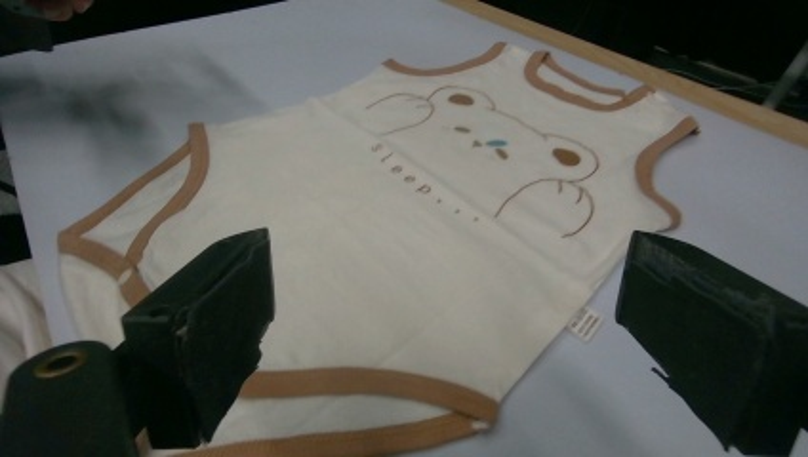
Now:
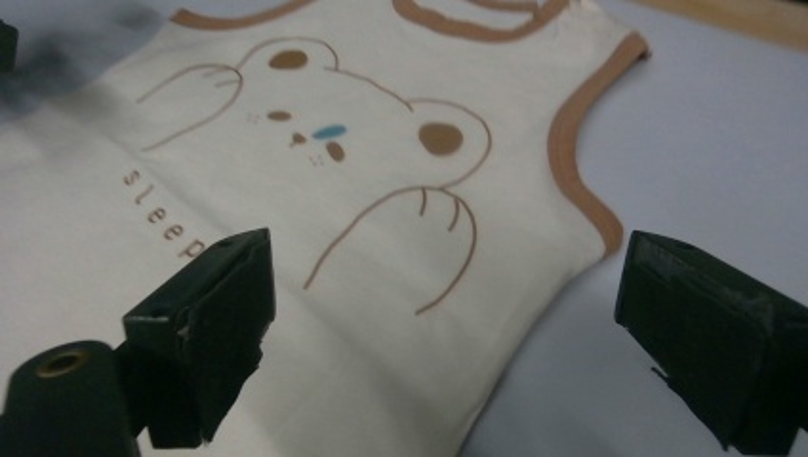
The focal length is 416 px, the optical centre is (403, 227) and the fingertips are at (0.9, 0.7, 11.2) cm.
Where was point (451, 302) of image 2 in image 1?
[582, 235]
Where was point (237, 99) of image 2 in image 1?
[432, 116]
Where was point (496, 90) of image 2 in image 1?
[599, 137]
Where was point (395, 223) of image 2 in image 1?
[544, 195]
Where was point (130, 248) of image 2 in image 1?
[386, 183]
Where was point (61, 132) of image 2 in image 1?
[326, 116]
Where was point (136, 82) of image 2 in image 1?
[364, 97]
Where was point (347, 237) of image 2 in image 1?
[516, 196]
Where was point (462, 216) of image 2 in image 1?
[584, 197]
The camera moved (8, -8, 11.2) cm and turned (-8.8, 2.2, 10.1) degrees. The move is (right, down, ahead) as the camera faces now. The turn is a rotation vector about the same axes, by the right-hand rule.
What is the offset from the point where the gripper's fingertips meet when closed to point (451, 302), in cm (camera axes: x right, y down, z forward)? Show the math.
In image 1: (582, 235)
Lens distortion: small
Corrected for the turn = (582, 235) rotated by (8.8, -2.2, -10.1) degrees = (559, 141)
Disparity in y = 141 − 302 = -161 px
Pixels from centre = 141 − 227 = -86 px
Depth = (focal length × move down − pixels from centre × move ahead) / disparity = (416 × (-8) − (-86) × 11.2) / (-161) = (-3328 − (-963.2)) / (-161) = -2364.8 / (-161) = 14.7 cm
Right of the camera = (x − centre x) × depth / focal length = (451 − 403) × 14.7 / 416 = 1.7 cm
Down from the camera = (y − centre y) × depth / focal length = (302 − 227) × 14.7 / 416 = 2.7 cm
Offset = (right, down, depth) − fingertips = (1.7, 2.7, 14.7) − (0.9, 0.7, 11.2) = (0.8, 2.0, 3.5) cm
Would closing now pinch that exact spot? no
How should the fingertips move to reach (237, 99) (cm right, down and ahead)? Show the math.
In image 1: (432, 116)
Lens distortion: small
Corrected for the turn = (432, 116) rotated by (8.8, -2.2, -10.1) degrees = (390, 42)
Disparity in x = 390 − 237 = 153 px
Pixels from centre = 390 − 403 = -13 px
Depth = (focal length × move right − pixels from centre × move ahead) / disparity = (416 × 8 − (-13) × 11.2) / 153 = (3328 − (-145.6)) / 153 = 3473.6 / 153 = 22.7 cm
Right of the camera = (x − centre x) × depth / focal length = (237 − 403) × 22.7 / 416 = -9.1 cm
Down from the camera = (y − centre y) × depth / focal length = (99 − 227) × 22.7 / 416 = -7.0 cm
Offset = (right, down, depth) − fingertips = (-9.1, -7.0, 22.7) − (0.9, 0.7, 11.2) = (-10.0, -7.7, 11.5) cm
Would closing now pinch that exact spot? no
